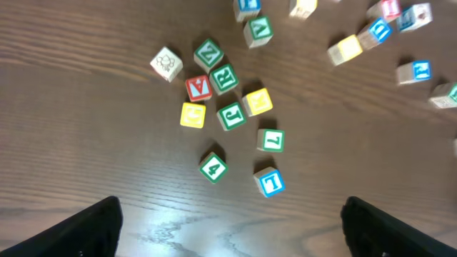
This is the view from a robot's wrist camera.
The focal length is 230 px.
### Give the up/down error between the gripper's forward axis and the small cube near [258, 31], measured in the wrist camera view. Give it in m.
Up 0.053 m

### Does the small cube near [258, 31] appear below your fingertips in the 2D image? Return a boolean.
False

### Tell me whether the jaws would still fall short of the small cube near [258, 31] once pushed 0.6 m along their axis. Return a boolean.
False

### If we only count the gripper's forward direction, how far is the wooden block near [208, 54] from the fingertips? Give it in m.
Approximately 0.250 m

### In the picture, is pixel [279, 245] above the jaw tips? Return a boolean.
False

